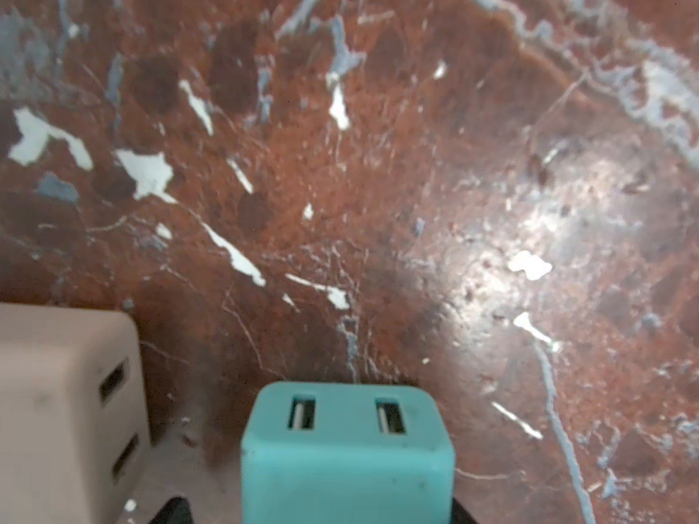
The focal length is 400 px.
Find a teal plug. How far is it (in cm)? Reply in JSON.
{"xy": [347, 507], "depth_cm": 7.3}
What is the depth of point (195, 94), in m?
0.08
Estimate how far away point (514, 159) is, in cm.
7.8
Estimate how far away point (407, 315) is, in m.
0.09
